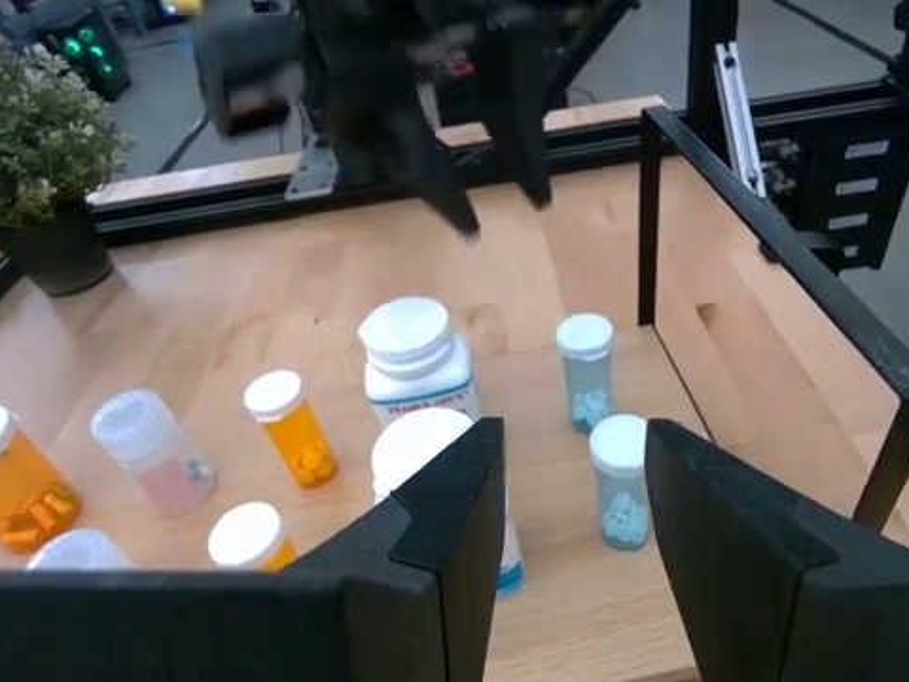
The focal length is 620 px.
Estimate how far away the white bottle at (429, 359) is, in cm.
28.0
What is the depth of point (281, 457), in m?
0.304
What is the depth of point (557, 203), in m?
0.606
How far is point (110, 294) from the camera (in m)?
0.578
